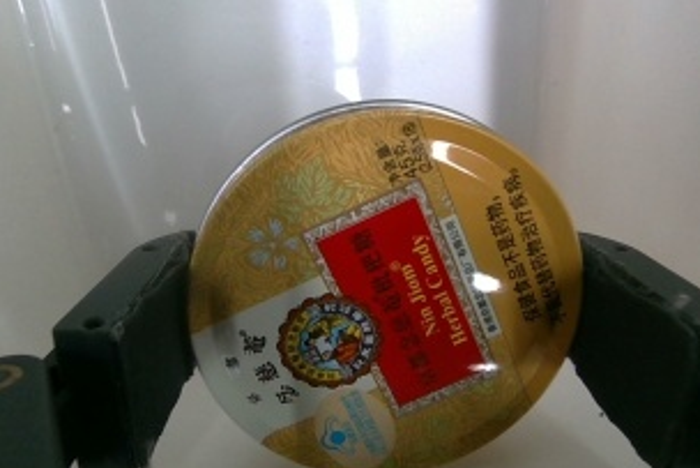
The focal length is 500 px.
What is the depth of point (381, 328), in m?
0.075
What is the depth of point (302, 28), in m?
0.146
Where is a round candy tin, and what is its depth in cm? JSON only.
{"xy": [387, 261], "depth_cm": 7.2}
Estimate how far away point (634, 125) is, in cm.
17.9
